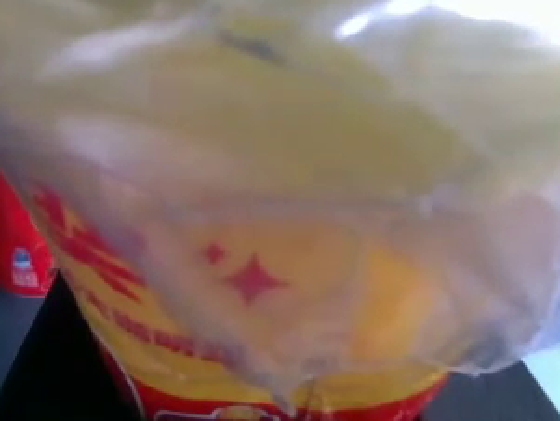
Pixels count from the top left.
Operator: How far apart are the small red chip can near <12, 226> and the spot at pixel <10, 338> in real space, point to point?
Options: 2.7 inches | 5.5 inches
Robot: 2.7 inches
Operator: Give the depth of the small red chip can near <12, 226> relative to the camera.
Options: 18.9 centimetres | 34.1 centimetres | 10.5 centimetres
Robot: 34.1 centimetres
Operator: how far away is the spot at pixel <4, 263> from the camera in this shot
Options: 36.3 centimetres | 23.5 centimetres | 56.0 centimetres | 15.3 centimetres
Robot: 36.3 centimetres
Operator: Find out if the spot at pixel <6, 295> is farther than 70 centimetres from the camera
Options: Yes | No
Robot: No
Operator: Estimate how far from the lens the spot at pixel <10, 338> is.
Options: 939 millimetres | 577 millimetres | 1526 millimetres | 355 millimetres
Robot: 355 millimetres
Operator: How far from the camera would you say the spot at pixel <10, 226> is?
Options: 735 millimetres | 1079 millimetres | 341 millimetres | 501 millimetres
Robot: 341 millimetres
